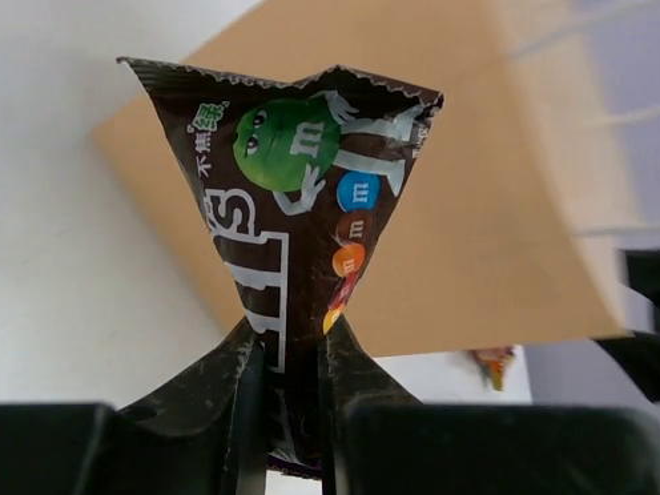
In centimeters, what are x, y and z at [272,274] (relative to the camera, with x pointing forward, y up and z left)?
(11.1, -0.6, 1.2)

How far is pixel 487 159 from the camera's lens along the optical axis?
213mm

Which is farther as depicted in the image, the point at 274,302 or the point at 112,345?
the point at 112,345

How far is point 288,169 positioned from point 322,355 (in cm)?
3.8

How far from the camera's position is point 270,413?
0.366 ft

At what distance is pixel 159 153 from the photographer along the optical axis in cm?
32.0

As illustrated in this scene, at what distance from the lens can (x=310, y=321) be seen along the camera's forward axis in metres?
0.11

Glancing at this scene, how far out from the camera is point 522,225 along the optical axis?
0.22m

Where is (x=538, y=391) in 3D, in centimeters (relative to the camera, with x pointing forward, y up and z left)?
(85.3, -23.6, -34.0)

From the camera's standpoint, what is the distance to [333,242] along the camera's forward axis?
109 mm

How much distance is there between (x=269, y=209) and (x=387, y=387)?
0.04 m

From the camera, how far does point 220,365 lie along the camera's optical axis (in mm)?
97

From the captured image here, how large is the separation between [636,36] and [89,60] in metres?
0.79

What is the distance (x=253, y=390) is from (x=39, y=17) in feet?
1.17

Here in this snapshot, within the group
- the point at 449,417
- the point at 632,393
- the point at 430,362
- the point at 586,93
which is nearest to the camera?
the point at 449,417

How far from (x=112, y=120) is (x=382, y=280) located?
198mm

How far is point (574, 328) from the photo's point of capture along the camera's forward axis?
9.63 inches

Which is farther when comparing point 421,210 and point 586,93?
point 586,93

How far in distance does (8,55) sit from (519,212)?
1.034 ft

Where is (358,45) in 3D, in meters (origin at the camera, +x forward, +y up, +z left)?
(0.213, 0.081, -0.011)

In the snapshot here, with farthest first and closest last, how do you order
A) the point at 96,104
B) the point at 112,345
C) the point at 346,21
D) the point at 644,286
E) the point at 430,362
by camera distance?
1. the point at 430,362
2. the point at 644,286
3. the point at 96,104
4. the point at 112,345
5. the point at 346,21

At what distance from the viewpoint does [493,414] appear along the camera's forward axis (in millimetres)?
34

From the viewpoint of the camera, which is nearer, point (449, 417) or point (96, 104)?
point (449, 417)
